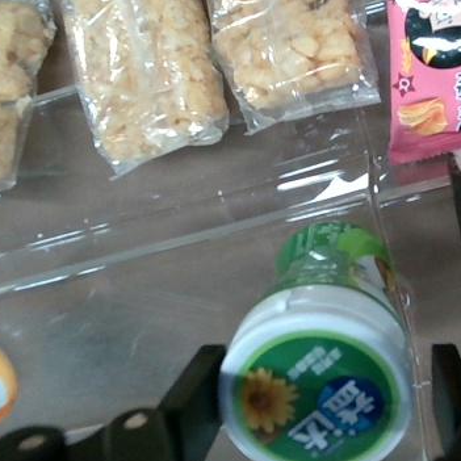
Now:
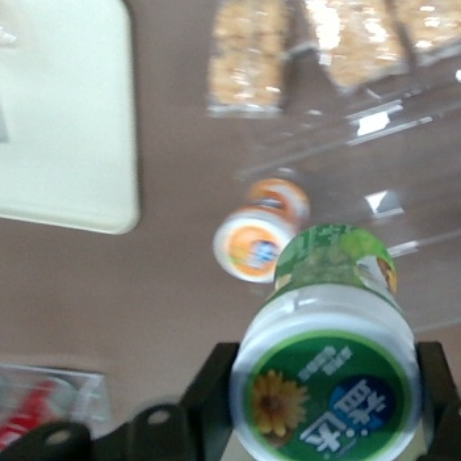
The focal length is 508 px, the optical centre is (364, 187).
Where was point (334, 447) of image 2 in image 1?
moved
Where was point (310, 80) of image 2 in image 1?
[92, 148]
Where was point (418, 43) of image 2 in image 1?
[244, 93]
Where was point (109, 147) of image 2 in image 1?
out of view
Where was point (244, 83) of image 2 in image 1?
out of view
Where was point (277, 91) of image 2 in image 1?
out of view
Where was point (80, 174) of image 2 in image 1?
out of view
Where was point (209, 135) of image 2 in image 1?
out of view
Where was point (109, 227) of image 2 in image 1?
out of view
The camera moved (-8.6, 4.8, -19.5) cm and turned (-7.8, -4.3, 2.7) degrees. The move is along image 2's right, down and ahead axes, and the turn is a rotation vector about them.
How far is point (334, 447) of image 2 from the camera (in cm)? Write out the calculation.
In image 1: it moved, so can't triangulate
Estimated depth ≈ 14.1 cm
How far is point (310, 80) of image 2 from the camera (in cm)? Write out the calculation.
In image 1: (92, 148)
Lens distortion: small
Corrected for the turn = (92, 148) rotated by (7.8, 4.3, -2.7) degrees = (132, 92)
Disparity in x = 132 - 310 = -178 px
Pixels from centre = 132 - 364 = -232 px
Depth = (focal length × move right - pixels from centre × move ahead) / disparity = (508 × (-8.6) - (-232) × (-19.5)) / (-178) = (-4368.8 - 4524) / (-178) = -8892.8 / (-178) = 50.0 cm
